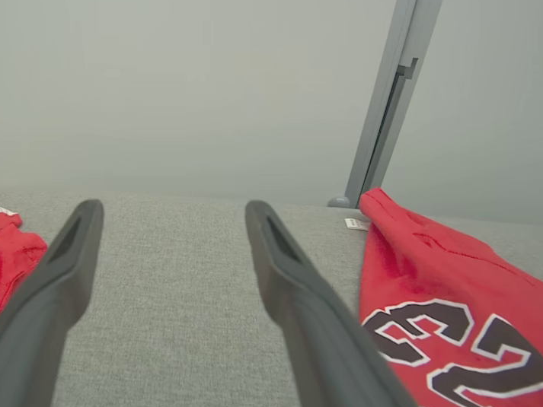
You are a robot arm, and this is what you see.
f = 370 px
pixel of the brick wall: Not found.
